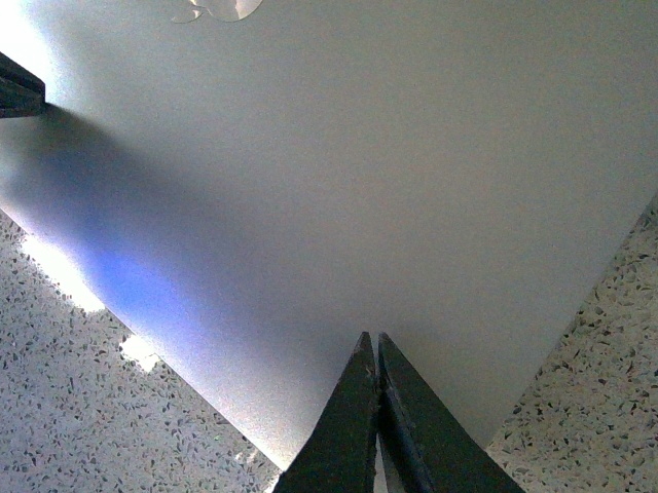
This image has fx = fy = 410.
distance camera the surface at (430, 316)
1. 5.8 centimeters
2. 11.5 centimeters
2
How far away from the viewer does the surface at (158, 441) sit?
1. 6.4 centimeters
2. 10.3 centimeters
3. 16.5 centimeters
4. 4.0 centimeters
3
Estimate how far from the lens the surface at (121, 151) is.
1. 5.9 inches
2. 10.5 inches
1
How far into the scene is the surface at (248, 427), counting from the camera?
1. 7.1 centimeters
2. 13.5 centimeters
2
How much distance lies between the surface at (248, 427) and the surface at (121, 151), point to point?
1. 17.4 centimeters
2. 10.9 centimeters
2
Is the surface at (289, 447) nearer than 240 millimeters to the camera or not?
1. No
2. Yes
2
